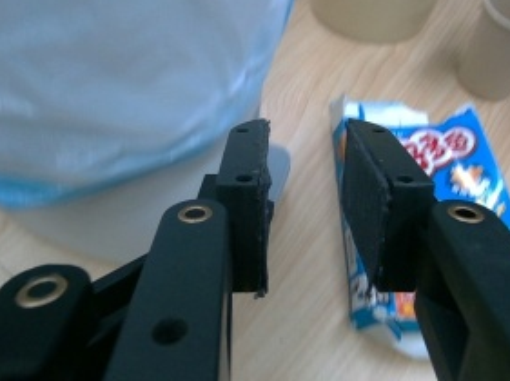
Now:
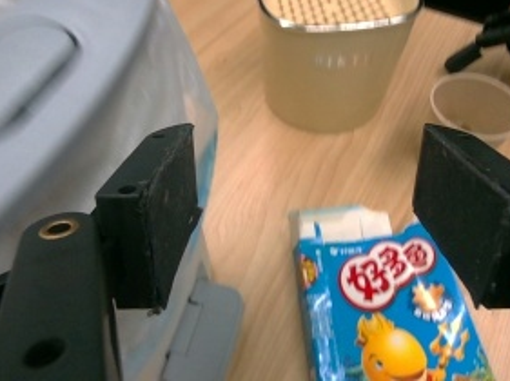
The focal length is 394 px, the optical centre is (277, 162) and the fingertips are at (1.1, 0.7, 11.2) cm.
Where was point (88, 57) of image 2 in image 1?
out of view
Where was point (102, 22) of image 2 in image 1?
out of view
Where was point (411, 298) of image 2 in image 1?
[449, 177]
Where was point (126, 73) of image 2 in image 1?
out of view
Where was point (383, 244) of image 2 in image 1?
[424, 131]
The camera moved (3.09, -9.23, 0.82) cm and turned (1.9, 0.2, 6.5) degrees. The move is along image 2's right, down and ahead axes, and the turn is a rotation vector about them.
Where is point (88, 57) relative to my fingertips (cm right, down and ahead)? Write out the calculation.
In image 1: out of view, so can't triangulate
Estimated depth: about 9.9 cm
Right of the camera = (x - centre x) * depth / focal length = (88 - 277) * 9.9 / 394 = -4.7 cm
Down from the camera = (y - centre y) * depth / focal length = (57 - 162) * 9.9 / 394 = -2.6 cm
Offset = (right, down, depth) - fingertips = (-4.7, -2.6, 9.9) - (1.1, 0.7, 11.2) = (-5.8, -3.3, -1.3) cm
Would the fingertips close on that exact spot? no
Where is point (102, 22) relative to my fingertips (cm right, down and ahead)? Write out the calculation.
In image 1: out of view, so can't triangulate
Estimated depth: about 10.6 cm
Right of the camera = (x - centre x) * depth / focal length = (102 - 277) * 10.6 / 394 = -4.7 cm
Down from the camera = (y - centre y) * depth / focal length = (22 - 162) * 10.6 / 394 = -3.8 cm
Offset = (right, down, depth) - fingertips = (-4.7, -3.8, 10.6) - (1.1, 0.7, 11.2) = (-5.8, -4.5, -0.6) cm
Would the fingertips close on that exact spot? no
